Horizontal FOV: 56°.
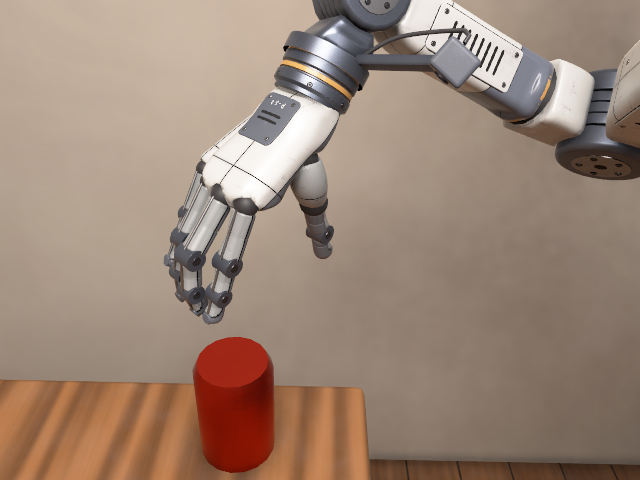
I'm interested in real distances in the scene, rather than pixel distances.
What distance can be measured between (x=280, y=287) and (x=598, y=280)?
640 millimetres

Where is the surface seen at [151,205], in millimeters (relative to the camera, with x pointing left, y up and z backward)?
(313, 64, -1111)

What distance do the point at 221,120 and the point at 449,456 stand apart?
40.04 inches

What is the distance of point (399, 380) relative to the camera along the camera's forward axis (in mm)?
1356

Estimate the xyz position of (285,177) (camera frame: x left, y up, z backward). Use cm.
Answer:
(2.4, 4.3, -40.9)

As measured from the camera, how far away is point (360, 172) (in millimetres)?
1072

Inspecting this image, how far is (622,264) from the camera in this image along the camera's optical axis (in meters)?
1.179

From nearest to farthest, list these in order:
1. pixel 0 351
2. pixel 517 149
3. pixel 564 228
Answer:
1. pixel 517 149
2. pixel 564 228
3. pixel 0 351

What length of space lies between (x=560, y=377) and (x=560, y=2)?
821 millimetres

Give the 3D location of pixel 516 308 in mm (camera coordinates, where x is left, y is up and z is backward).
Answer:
(-408, -142, -1241)

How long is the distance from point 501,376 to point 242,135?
3.619 feet

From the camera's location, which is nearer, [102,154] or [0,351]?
[102,154]

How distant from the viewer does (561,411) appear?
4.626 feet

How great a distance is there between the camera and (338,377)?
1352 mm

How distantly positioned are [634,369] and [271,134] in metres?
1.234

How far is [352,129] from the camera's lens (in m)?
1.027

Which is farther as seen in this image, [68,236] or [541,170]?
[68,236]

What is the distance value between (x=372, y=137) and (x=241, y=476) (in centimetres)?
61.9

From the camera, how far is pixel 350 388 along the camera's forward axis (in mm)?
721

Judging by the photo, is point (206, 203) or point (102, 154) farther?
point (102, 154)

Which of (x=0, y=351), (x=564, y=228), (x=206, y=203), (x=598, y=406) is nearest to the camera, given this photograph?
(x=206, y=203)

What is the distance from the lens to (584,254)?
1.166m

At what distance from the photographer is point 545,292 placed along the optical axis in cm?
121.8
